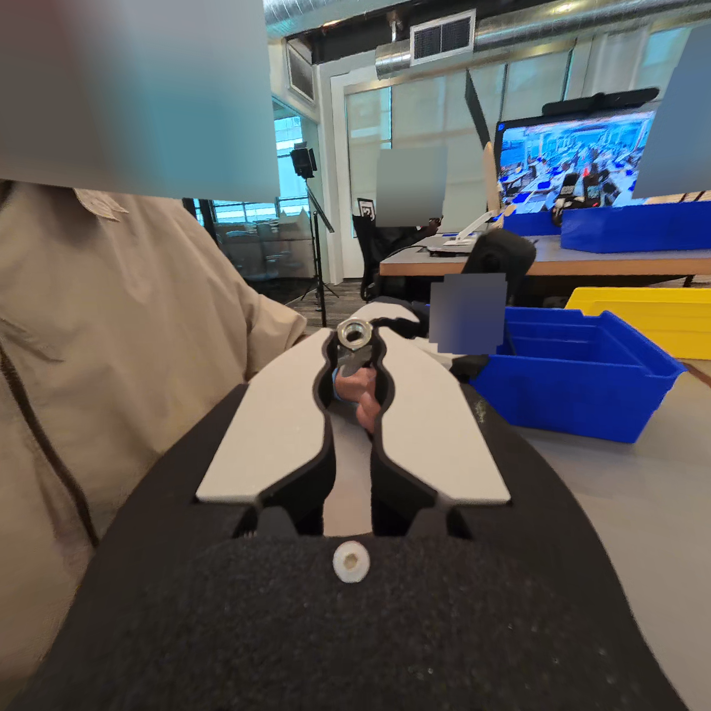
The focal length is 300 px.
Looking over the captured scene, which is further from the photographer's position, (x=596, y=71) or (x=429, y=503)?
(x=596, y=71)

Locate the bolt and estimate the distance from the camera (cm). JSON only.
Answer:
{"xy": [355, 344], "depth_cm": 13.9}

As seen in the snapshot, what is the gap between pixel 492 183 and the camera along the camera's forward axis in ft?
3.50

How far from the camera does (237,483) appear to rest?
0.07 metres

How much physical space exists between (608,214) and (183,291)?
881 millimetres

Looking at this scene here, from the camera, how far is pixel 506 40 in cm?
324.3

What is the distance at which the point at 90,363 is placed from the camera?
0.887 feet

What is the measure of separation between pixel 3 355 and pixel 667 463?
1.994 feet

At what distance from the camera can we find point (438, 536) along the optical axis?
0.06 meters

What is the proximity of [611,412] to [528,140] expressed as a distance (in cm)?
388.8

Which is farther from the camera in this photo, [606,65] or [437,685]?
[606,65]

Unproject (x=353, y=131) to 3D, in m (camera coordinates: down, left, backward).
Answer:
(-3.431, 0.031, -4.571)

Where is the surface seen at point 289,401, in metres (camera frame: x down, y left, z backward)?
(0.014, 0.019, -0.087)

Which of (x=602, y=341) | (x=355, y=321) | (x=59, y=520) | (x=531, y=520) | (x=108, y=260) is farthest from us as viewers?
(x=602, y=341)

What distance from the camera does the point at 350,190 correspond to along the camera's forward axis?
4.91m

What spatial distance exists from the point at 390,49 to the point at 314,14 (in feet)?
4.08

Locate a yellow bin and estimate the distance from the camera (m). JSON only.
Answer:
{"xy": [646, 319], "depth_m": 0.507}

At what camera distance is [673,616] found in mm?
198

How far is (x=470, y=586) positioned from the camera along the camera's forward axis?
47 millimetres
